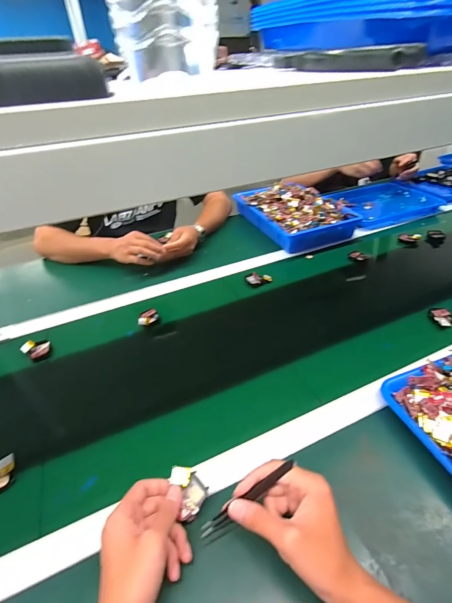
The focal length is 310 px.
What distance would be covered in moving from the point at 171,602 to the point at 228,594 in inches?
2.29

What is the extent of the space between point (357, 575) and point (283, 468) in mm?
100

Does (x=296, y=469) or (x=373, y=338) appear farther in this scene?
(x=373, y=338)

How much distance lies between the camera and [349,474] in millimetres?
393

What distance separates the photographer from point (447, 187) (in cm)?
110.5

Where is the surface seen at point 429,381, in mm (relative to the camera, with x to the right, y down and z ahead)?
(305, 121, 461)

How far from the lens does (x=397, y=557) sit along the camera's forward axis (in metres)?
0.335

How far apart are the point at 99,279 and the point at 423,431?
774 mm

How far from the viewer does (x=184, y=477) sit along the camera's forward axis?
0.363m

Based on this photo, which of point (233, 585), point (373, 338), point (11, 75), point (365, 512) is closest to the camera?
point (11, 75)

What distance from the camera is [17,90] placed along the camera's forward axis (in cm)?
15.5

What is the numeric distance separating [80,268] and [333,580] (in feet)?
2.740

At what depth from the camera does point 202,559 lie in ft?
1.114

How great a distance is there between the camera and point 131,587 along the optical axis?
27.2 centimetres

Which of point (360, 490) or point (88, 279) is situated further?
point (88, 279)

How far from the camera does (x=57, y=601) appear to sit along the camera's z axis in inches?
13.64

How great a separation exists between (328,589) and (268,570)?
0.299ft

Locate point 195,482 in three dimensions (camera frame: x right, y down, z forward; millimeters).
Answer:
(-37, 217, 370)

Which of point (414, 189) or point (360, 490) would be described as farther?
point (414, 189)

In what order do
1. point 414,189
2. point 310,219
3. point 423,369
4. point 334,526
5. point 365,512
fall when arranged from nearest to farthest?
1. point 334,526
2. point 365,512
3. point 423,369
4. point 310,219
5. point 414,189

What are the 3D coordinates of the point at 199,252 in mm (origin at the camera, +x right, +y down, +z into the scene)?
(-76, -140, 884)

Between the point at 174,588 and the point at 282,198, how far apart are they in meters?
0.896

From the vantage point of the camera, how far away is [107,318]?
647 mm
